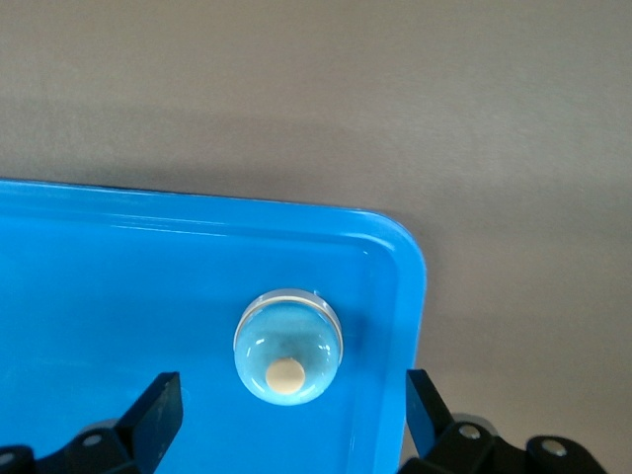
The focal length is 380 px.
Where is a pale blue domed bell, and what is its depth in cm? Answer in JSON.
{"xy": [287, 347], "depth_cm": 19.6}
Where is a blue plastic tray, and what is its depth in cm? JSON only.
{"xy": [118, 276], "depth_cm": 22.6}
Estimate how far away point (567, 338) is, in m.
0.235
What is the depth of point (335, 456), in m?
0.249
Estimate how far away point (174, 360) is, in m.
0.237
